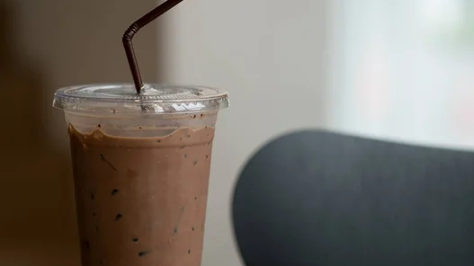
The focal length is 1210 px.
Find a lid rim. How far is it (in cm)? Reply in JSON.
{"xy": [138, 101], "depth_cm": 68.5}
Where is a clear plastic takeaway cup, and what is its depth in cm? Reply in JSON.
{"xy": [141, 189], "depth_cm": 69.0}
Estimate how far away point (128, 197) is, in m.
0.691
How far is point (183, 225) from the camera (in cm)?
70.6
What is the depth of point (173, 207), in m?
0.699
